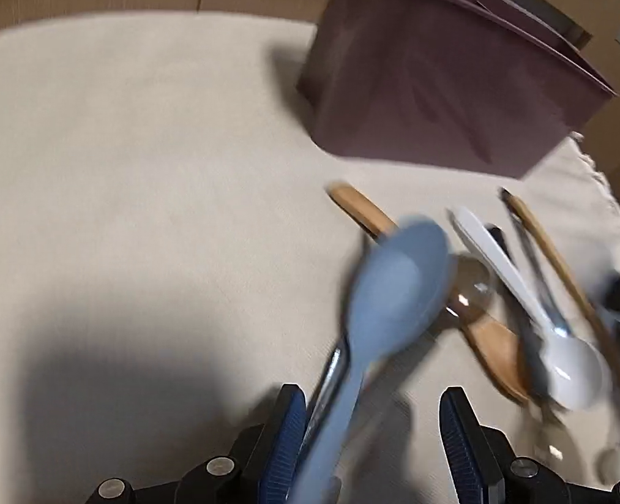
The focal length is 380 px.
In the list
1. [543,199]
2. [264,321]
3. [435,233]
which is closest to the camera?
[264,321]

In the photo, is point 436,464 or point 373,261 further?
point 373,261

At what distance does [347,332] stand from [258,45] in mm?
225

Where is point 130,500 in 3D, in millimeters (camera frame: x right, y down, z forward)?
(-43, 52, 64)

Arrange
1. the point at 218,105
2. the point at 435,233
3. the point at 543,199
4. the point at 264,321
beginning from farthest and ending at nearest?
the point at 543,199 → the point at 218,105 → the point at 435,233 → the point at 264,321

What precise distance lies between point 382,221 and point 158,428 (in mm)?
135

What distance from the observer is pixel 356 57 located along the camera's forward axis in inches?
6.43

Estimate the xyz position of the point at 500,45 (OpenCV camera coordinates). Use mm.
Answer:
(85, -103, 145)

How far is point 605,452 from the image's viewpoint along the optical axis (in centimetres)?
14.6

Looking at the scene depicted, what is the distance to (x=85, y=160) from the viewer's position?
15.8 centimetres

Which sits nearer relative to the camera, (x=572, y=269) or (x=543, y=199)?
(x=572, y=269)

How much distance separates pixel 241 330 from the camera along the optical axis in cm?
13.8

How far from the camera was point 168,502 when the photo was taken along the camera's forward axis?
0.068 metres

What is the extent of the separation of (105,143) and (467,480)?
0.203m

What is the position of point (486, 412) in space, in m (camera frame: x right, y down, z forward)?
(0.078, 0.072, 0.145)

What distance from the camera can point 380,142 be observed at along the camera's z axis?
0.201 m

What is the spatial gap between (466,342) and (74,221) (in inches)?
7.37

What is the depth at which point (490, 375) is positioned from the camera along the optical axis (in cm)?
15.6

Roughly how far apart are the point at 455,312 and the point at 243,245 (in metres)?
0.101

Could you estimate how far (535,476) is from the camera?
2.35 inches

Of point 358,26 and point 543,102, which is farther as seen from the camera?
point 543,102

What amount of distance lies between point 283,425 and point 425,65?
159 mm

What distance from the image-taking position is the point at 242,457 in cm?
8.1
